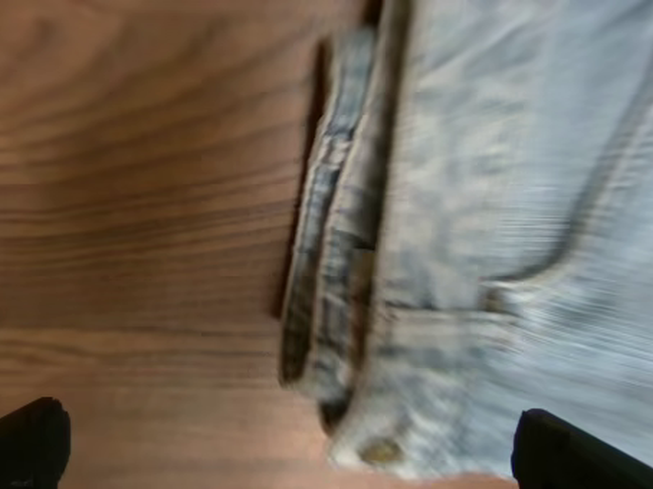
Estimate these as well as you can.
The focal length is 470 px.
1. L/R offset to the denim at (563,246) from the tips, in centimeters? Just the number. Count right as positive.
11.4
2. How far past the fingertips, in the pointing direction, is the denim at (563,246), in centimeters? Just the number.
10.9
